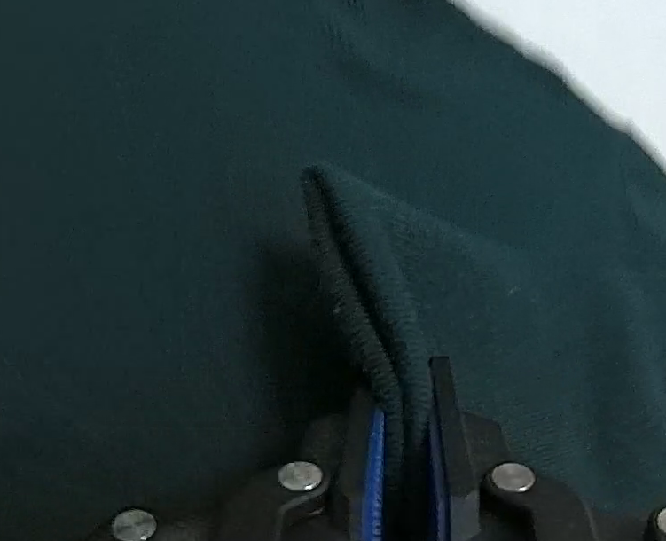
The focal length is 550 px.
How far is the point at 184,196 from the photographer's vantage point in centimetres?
14.5

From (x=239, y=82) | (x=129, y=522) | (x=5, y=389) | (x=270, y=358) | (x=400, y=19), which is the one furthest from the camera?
(x=400, y=19)

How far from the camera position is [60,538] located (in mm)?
104

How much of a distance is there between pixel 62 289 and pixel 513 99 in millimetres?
205

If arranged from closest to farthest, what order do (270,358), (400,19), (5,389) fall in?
(5,389)
(270,358)
(400,19)

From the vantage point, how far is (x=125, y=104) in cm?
14.3

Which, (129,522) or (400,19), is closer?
(129,522)

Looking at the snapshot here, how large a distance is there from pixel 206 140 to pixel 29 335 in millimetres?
75

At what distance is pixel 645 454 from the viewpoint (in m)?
0.18

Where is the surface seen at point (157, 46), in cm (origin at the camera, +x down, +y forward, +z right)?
(-6.9, 15.3, -5.7)

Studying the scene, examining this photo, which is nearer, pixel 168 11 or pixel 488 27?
pixel 168 11

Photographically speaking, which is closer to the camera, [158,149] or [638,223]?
[158,149]

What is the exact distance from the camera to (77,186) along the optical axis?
5.11 inches

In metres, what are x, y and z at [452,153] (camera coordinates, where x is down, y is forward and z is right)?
(-0.046, 0.204, 0.047)

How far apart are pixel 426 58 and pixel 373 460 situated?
176 mm

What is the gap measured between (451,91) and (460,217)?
0.196 ft

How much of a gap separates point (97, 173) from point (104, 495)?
0.08 metres

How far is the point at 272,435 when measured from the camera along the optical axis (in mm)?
136

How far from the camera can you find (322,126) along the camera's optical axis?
0.578 ft

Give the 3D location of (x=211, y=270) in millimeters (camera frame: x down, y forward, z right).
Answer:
(0, 143, -33)

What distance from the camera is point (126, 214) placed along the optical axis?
0.14 meters

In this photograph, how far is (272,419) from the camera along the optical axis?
138 millimetres

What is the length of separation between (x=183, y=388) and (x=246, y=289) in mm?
33
